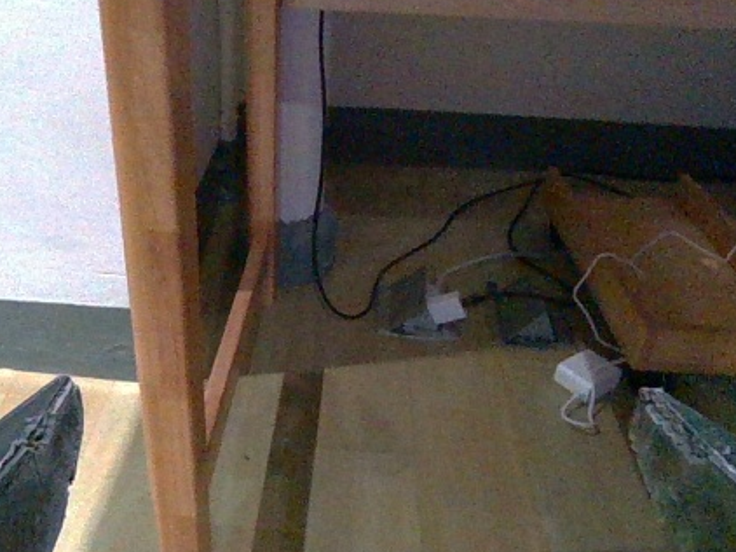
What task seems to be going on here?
Unclear; perhaps reaching under a table.

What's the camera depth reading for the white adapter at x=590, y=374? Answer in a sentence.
The depth of the white adapter at x=590, y=374 is 944 millimeters.

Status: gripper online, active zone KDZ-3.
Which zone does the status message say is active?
KDZ-3

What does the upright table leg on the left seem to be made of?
Wood.

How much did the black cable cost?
Can't tell from the photo.

